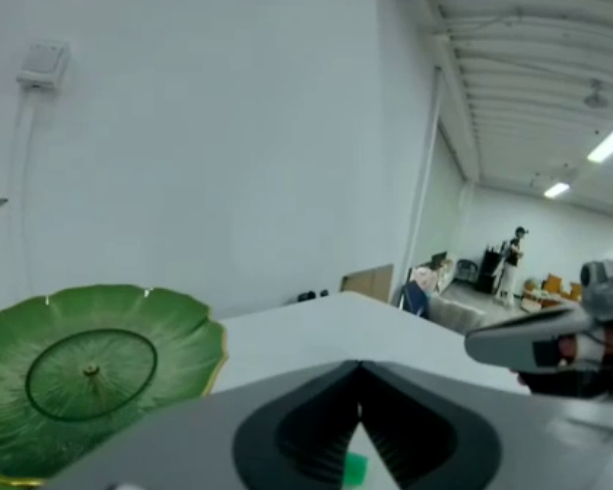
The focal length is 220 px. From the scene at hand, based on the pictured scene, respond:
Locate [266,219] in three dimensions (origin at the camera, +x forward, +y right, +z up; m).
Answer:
(0.677, -0.122, 0.077)

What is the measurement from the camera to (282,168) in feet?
2.223

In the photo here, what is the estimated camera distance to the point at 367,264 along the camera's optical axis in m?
1.187

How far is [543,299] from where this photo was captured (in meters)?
3.044

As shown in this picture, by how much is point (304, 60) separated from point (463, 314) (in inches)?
109.39

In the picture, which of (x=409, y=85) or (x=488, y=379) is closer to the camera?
(x=488, y=379)

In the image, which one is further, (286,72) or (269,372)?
(286,72)

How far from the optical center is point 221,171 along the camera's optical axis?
0.551 meters

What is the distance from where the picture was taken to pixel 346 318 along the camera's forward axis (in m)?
0.557

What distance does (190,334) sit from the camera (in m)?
0.162

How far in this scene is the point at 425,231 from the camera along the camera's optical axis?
2.535 meters

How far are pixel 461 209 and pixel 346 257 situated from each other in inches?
184.57

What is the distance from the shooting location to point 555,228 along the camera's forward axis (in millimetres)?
3048

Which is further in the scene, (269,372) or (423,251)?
(423,251)

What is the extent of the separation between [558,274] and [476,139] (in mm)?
3860

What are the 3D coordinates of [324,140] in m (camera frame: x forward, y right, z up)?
(0.772, 0.057, 0.384)

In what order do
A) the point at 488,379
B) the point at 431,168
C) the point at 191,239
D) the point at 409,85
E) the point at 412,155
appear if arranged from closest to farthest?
the point at 488,379 → the point at 191,239 → the point at 409,85 → the point at 412,155 → the point at 431,168

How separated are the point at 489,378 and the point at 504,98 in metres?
2.869

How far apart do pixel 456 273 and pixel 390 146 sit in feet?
15.266

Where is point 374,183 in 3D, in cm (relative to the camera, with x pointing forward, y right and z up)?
(107.6, 34.0, 32.5)

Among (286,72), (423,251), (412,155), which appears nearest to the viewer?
(286,72)

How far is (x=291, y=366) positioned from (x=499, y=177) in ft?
18.404

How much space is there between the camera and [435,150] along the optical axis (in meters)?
2.262
